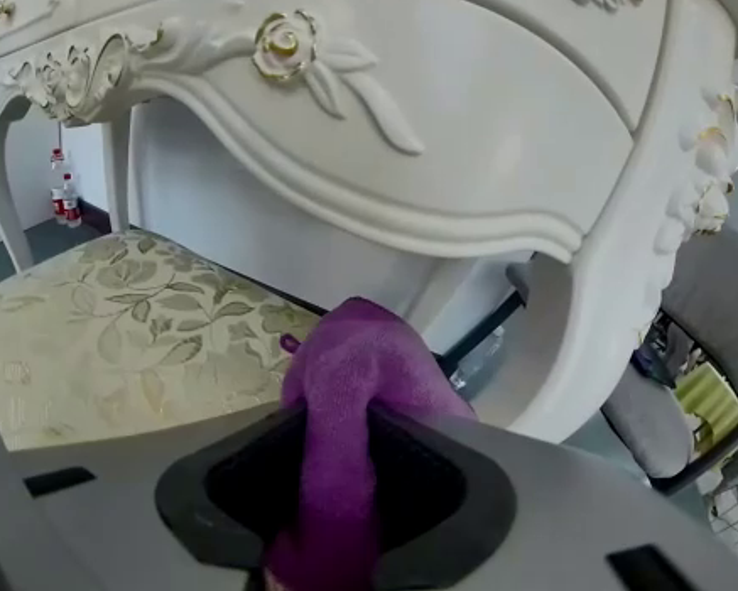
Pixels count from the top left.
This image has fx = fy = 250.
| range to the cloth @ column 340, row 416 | 3.8 inches |
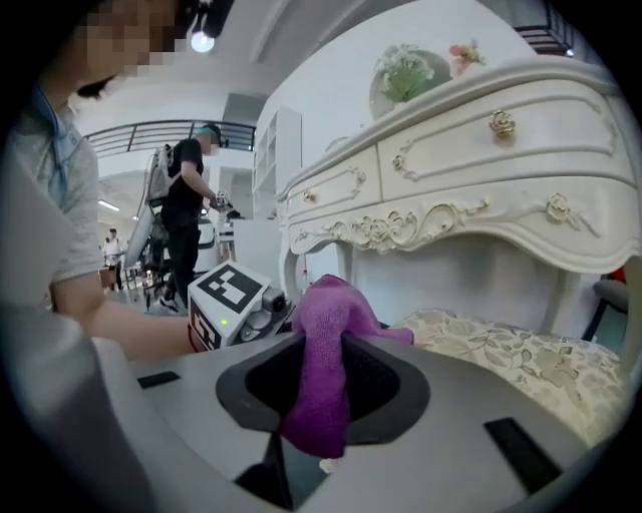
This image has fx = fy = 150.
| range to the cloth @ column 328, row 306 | 4.2 inches |
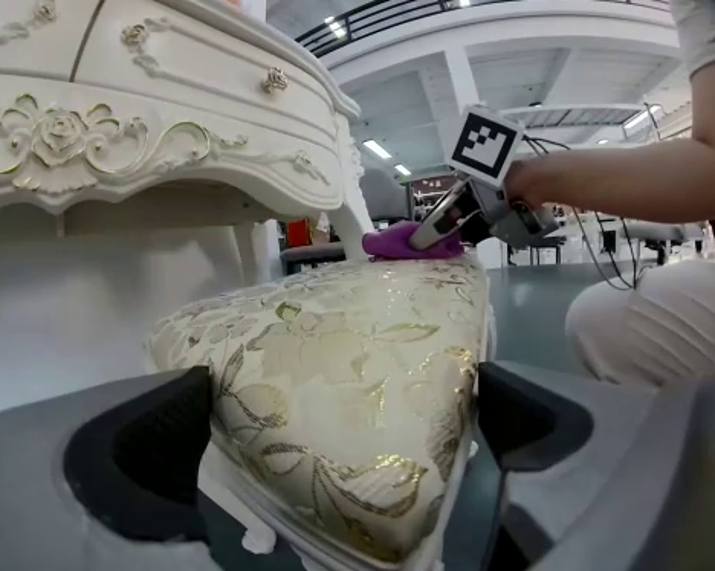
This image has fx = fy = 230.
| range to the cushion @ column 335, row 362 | 3.7 inches |
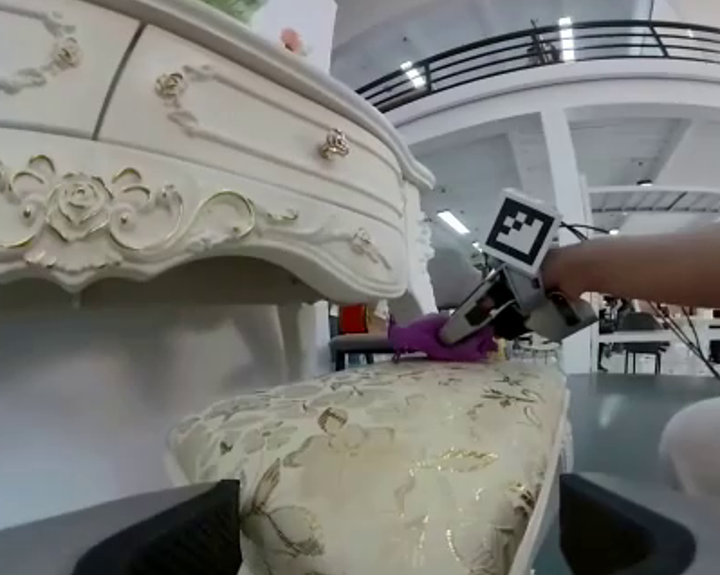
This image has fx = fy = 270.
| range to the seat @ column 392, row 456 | 4.1 inches |
